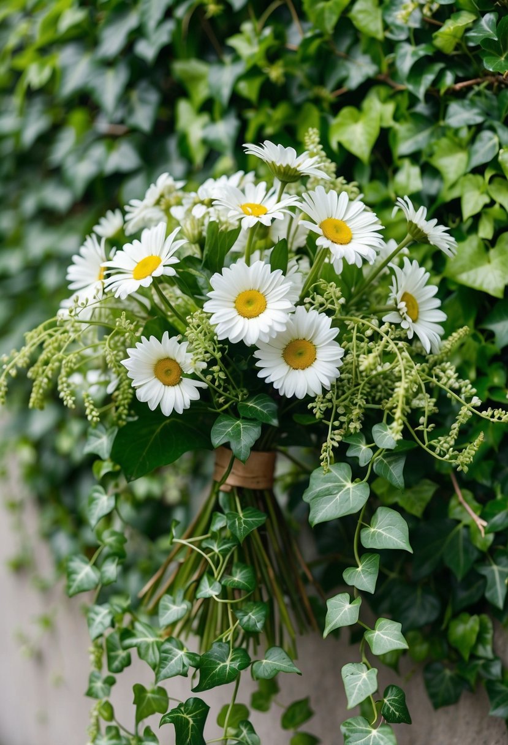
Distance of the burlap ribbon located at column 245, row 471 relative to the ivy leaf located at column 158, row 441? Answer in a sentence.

Measured point to point, the ivy leaf located at column 158, row 441 and the burlap ribbon located at column 245, row 471 are 6.4 centimeters apart.

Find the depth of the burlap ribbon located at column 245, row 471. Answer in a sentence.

The burlap ribbon located at column 245, row 471 lies at roughly 64.9 centimeters from the camera.

